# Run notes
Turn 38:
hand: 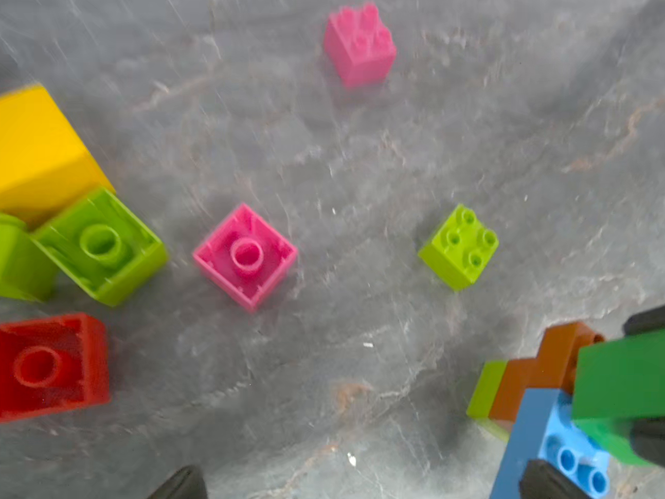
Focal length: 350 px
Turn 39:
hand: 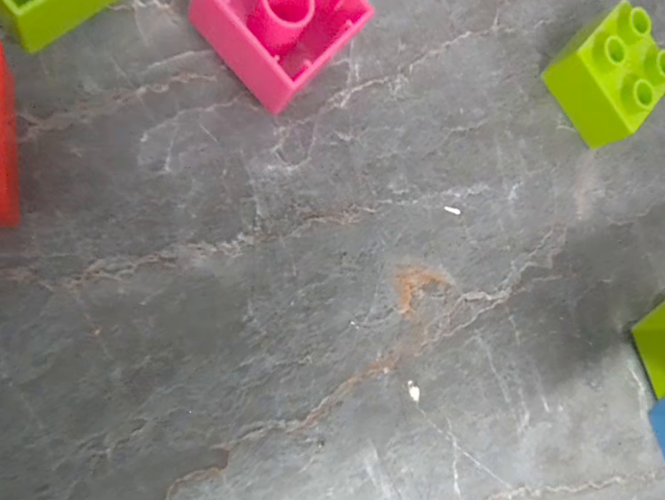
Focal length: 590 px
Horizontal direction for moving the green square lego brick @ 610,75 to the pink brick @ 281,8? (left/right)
Left
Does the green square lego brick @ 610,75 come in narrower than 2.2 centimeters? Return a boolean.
False
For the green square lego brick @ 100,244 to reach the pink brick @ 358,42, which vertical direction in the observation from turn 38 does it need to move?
Up
